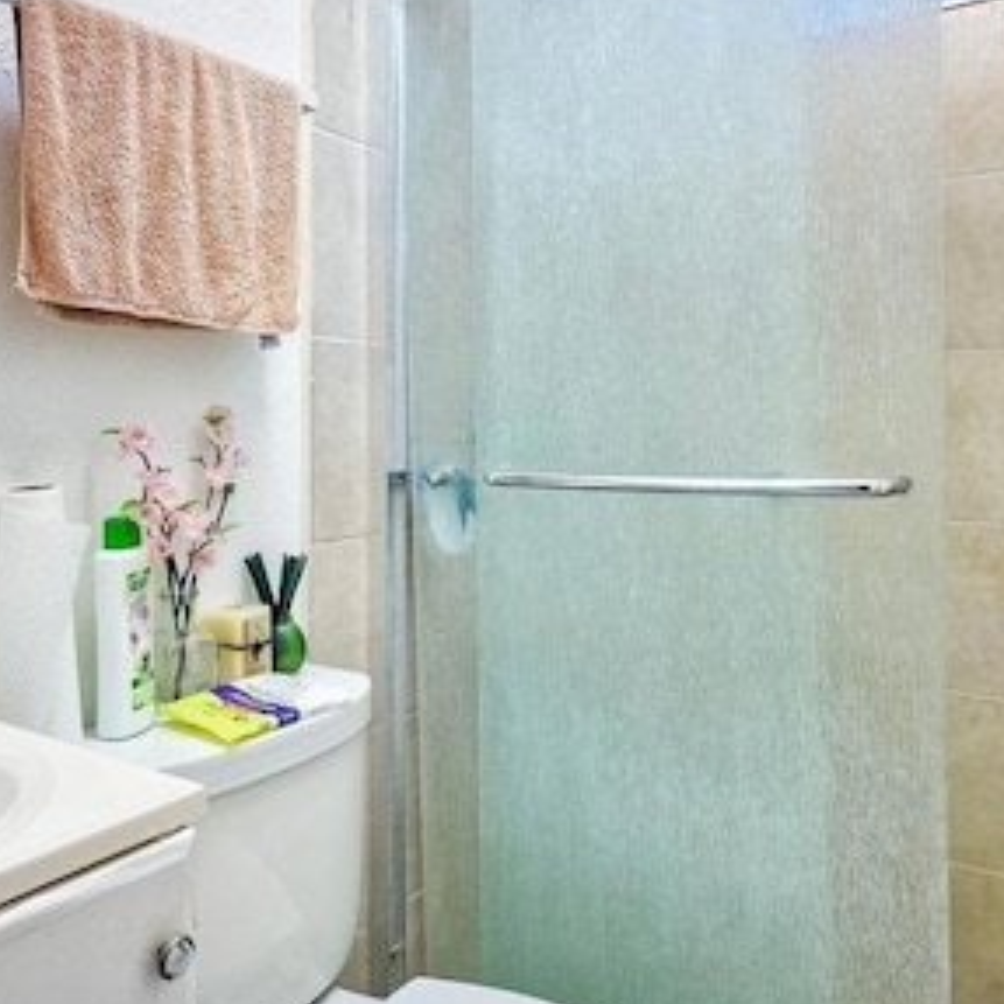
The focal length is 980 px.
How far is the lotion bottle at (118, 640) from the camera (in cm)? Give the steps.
Edge pixels: (120, 511), (124, 740)
Actual size ≈ 24.1 cm
Apparent size = √((124 - 120)² + (740 - 511)²) = 229 px
Depth = focal length × actual size / apparent size = 980 × 24.1 / 229 = 103.1 cm
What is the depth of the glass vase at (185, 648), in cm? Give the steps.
Edge pixels: (161, 604), (159, 706)
Actual size ≈ 12.2 cm
Apparent size = √((161 - 159)² + (706 - 604)²) = 102 px
Depth = focal length × actual size / apparent size = 980 × 12.2 / 102 = 117.2 cm
